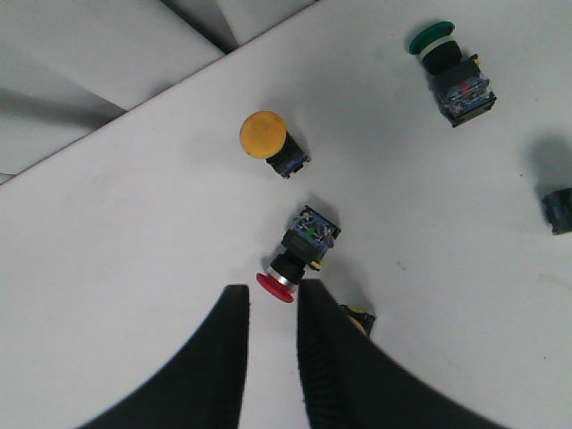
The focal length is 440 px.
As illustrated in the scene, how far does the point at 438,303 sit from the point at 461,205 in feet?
0.27

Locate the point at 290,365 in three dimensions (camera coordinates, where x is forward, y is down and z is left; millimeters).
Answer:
(388, 150, -4)

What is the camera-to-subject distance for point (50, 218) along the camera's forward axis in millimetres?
499

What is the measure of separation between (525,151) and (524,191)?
3.2cm

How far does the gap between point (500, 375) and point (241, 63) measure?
35.8cm

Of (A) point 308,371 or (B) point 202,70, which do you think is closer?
(A) point 308,371

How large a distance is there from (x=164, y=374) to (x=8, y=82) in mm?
405

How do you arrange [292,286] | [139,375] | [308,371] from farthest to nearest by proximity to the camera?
1. [139,375]
2. [292,286]
3. [308,371]

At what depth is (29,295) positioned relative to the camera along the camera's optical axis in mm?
495

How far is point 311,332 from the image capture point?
0.10 metres

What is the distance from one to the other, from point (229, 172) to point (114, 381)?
241 mm

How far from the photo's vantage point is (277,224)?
410 mm

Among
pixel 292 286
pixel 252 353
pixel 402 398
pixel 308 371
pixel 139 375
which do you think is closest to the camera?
pixel 402 398

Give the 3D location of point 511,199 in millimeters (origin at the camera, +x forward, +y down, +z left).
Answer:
(350, 4, -178)

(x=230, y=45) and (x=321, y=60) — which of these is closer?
(x=321, y=60)

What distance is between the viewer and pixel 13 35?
32.0cm

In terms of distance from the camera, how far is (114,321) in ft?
1.50

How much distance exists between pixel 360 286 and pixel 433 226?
0.260ft

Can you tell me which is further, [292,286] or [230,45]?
[230,45]

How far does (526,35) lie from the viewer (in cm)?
36.1

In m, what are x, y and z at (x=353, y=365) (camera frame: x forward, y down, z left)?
(0.076, 0.029, -0.012)

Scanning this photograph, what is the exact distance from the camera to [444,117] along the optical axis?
0.37 meters

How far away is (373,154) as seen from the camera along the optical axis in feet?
1.28
